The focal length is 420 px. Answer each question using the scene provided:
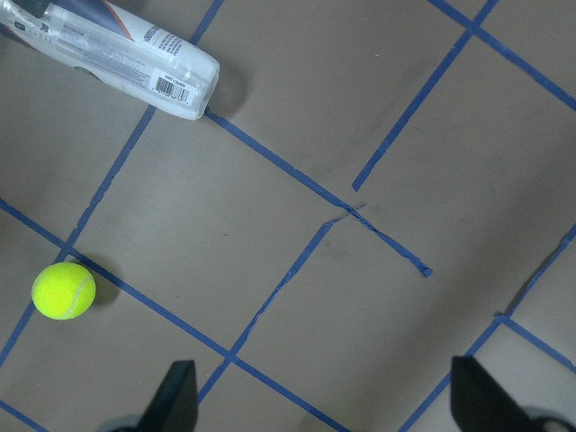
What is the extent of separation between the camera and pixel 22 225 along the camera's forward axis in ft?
1.68

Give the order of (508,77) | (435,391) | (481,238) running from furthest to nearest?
(435,391), (481,238), (508,77)

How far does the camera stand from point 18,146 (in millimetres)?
496

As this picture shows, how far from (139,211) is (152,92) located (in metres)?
0.16

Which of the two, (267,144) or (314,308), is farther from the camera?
(314,308)

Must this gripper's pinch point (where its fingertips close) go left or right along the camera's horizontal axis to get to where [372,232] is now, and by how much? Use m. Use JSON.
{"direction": "right", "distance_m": 0.086}

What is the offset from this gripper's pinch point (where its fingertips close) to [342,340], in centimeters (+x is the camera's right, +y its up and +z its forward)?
(5.4, -9.5, 35.9)

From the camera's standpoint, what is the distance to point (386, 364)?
0.52 m

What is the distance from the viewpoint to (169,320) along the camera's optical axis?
0.53 meters

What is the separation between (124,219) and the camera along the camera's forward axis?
506mm

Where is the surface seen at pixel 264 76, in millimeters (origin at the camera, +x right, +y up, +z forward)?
(-28, 159, 470)

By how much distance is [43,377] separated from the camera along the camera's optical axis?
548 millimetres

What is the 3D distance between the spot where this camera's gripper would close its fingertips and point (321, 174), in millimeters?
344

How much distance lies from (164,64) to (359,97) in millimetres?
211

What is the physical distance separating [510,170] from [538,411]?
310 mm

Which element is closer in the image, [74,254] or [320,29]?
[320,29]

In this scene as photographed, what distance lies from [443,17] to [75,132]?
436 mm

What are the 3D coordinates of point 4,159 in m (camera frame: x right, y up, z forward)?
(-0.343, 0.070, 0.500)

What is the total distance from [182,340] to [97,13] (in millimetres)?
380

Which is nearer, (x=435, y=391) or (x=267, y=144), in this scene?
(x=267, y=144)

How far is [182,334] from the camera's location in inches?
20.80

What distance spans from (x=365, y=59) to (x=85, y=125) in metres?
0.33

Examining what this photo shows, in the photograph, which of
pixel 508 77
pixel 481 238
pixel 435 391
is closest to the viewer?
pixel 508 77

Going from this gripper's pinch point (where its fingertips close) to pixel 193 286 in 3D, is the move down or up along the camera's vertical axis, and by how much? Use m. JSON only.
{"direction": "down", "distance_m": 0.028}

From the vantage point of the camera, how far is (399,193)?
1.592 ft

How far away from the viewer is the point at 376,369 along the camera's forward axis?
524 millimetres

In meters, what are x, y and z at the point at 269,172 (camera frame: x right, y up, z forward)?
(-0.023, 0.053, 0.488)
